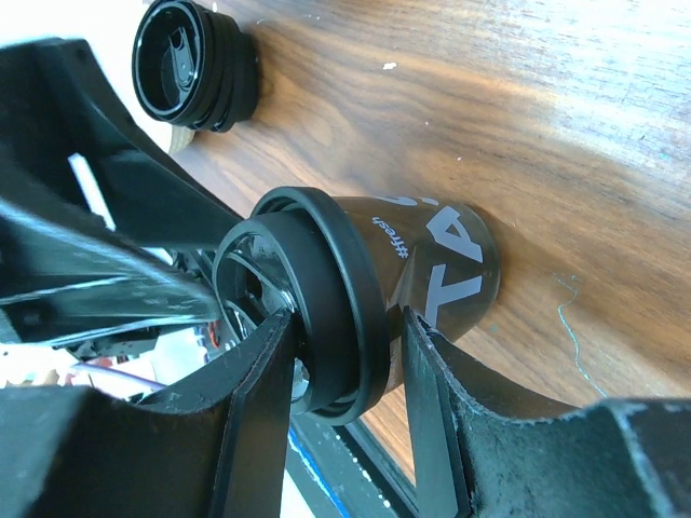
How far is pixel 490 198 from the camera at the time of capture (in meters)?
0.19

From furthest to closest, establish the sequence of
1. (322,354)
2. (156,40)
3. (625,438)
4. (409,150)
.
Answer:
(156,40) > (409,150) > (322,354) > (625,438)

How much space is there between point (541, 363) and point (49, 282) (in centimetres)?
20.7

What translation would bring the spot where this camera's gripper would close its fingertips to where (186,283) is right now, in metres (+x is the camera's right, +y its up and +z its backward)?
(-0.066, 0.011, -0.020)

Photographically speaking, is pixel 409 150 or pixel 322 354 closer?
pixel 322 354

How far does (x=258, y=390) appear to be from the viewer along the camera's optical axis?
79 mm

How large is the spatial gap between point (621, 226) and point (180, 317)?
0.574ft

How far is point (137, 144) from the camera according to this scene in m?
0.19

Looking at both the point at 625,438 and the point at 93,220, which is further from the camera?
the point at 93,220

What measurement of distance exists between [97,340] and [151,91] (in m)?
0.23

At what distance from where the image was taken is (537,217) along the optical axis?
0.18 m

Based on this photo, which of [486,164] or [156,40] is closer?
[486,164]

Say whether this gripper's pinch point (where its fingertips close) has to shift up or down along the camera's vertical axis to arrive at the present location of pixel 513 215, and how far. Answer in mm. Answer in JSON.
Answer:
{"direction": "up", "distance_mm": 40}

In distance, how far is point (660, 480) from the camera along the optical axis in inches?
1.15

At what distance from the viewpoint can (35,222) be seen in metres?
0.15

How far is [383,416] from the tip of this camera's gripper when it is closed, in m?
0.16

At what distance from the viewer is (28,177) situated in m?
0.15

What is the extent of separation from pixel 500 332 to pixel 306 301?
4.71 inches

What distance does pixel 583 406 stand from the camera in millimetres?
33

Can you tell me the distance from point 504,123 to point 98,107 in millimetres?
177

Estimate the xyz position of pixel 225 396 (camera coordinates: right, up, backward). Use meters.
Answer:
(-0.023, -0.023, -0.074)

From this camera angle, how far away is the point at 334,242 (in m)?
0.12

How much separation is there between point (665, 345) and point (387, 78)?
179mm

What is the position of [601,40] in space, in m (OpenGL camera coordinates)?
(0.087, 0.079, -0.148)

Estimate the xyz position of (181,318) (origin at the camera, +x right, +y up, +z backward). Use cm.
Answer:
(-7.2, -2.2, -17.6)

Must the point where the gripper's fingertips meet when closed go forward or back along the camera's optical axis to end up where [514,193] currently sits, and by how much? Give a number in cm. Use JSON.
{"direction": "forward", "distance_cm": 3.5}

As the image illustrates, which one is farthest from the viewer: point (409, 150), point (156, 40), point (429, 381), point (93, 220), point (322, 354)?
point (156, 40)
